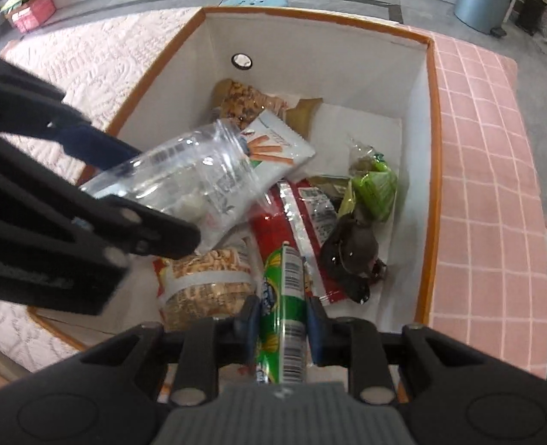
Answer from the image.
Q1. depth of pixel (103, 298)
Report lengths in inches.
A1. Around 2.8 in.

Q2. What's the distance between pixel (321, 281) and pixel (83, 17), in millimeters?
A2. Estimated: 2036 mm.

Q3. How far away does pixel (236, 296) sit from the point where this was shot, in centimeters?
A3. Roughly 21.6 cm.

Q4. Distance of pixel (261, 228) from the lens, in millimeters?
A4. I'd estimate 254 mm.

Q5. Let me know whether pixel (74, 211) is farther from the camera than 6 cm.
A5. Yes.

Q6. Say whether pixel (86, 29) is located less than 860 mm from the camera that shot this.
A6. Yes.

